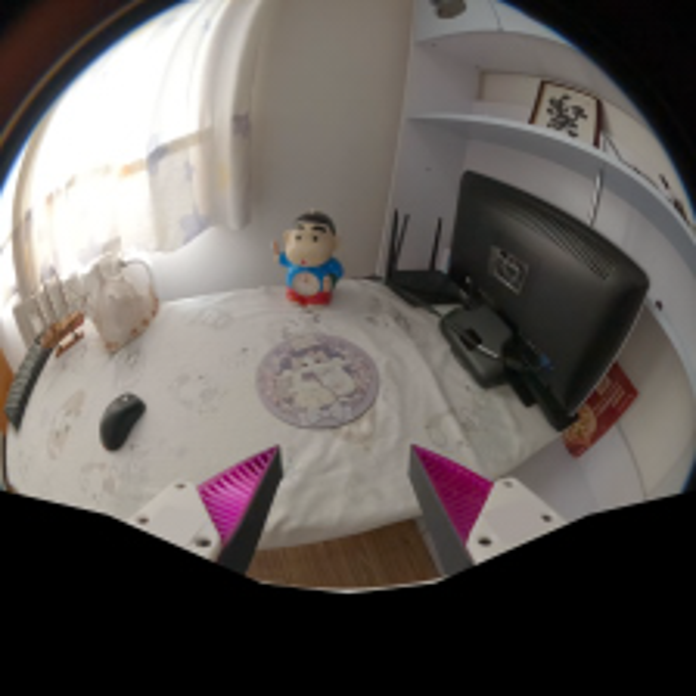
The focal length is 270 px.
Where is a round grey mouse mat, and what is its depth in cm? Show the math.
Position in the image: (315, 380)
Opposite edges: (256, 380), (377, 380)
Span in the image = 377 − 256 = 121 px
True span ≈ 22.4 cm
Distance from the camera = focal length × true span ÷ span in the image = 270 × 22.4 ÷ 121 = 50.0 cm
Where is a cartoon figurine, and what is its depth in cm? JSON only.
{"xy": [312, 262], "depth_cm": 55.4}
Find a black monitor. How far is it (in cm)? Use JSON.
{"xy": [539, 287], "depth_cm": 38.2}
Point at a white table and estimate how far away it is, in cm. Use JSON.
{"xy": [219, 389], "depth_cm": 44.4}
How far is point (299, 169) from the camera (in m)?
0.698
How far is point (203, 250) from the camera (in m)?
0.779
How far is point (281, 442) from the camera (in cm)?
39.0
